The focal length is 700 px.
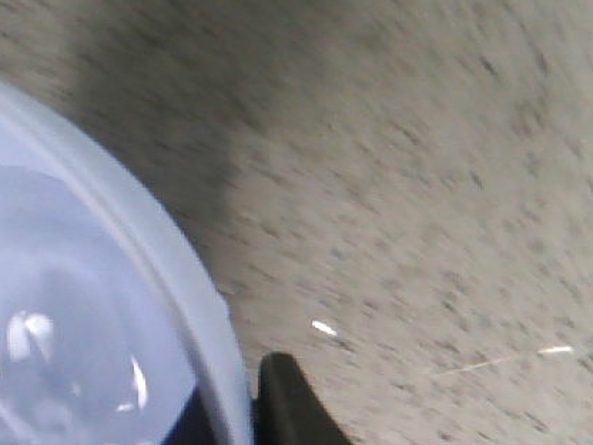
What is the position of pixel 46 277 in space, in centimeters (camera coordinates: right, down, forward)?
(-5.7, 1.2, 15.5)

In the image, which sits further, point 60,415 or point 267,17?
point 267,17

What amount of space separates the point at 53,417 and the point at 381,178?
10.5 centimetres

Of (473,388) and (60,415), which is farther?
(473,388)

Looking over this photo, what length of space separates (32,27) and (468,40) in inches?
4.95

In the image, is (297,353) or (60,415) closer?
(60,415)

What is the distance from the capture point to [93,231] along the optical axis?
149 mm

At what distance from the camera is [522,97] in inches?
7.52

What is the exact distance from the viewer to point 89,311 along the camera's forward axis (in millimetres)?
156

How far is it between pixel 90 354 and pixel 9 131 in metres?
0.055

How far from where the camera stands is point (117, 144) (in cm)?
20.1

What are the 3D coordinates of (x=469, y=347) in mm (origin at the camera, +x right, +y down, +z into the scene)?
(47, 34, 196)

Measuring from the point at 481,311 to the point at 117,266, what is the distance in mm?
101

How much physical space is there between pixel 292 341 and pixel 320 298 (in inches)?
0.58

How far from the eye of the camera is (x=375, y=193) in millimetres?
196

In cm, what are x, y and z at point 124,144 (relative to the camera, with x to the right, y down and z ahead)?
(-5.0, -2.3, 20.1)

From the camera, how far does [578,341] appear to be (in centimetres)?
19.2

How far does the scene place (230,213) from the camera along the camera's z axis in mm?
200

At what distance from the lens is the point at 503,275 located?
194 millimetres

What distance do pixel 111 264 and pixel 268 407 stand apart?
0.069 metres

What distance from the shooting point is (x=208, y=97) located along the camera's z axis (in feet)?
0.652
